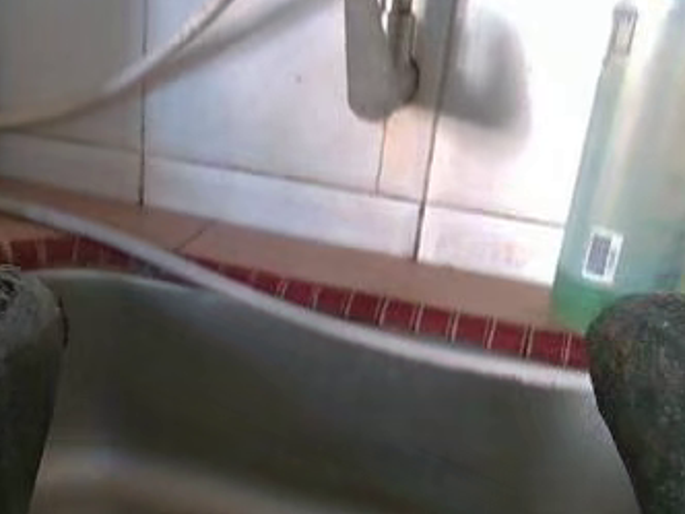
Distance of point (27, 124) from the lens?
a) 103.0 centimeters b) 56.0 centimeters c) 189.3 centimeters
b)
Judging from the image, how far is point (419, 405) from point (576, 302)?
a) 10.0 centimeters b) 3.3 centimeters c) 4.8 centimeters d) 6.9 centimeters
a)
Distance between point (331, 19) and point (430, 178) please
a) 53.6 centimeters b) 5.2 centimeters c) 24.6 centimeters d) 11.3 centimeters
d)
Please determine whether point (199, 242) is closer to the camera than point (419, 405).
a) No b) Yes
a)
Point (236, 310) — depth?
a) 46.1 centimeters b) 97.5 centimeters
a)
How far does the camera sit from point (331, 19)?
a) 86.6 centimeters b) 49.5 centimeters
b)
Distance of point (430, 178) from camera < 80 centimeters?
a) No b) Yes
b)
